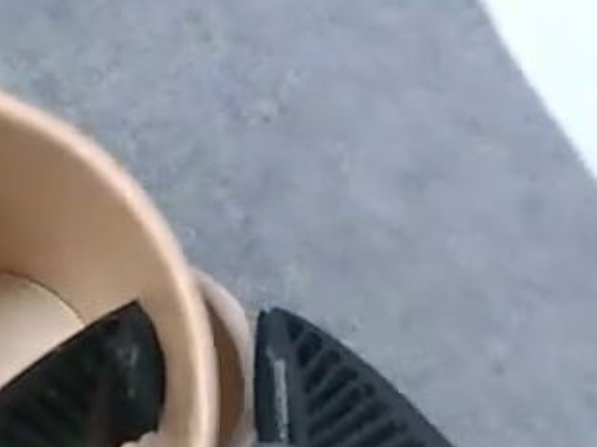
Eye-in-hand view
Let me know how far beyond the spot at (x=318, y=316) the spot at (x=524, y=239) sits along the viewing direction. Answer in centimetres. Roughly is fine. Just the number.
5
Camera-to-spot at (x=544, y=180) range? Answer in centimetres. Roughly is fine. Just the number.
41
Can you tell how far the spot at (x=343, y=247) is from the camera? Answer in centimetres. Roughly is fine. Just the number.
35
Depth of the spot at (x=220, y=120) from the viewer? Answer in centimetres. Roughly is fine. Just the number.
35
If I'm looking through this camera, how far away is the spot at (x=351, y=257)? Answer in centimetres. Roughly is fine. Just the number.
35
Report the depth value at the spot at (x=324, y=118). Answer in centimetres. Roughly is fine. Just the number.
37
